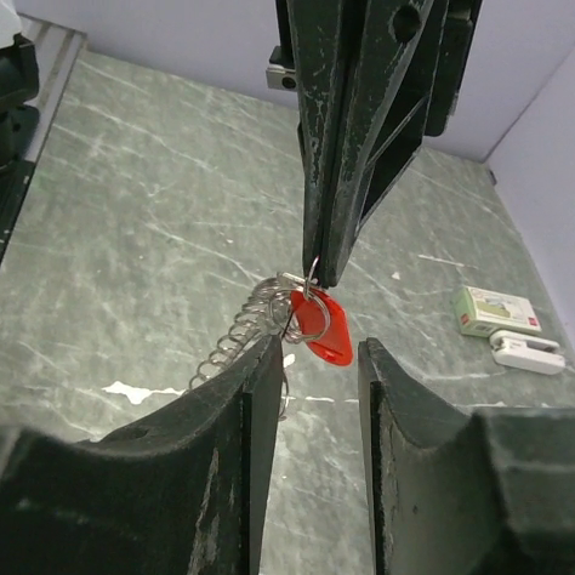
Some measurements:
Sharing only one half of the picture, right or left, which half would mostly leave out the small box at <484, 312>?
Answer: Left.
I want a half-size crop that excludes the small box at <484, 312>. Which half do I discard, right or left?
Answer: Right.
